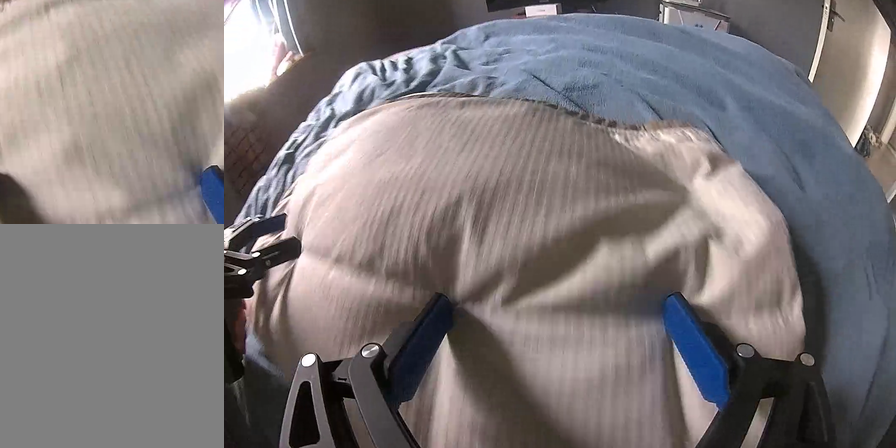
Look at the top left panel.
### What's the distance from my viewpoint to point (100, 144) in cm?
10.6 cm

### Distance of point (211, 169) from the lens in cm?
9.9 cm

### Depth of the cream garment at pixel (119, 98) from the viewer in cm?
11.4 cm

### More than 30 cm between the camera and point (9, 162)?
no

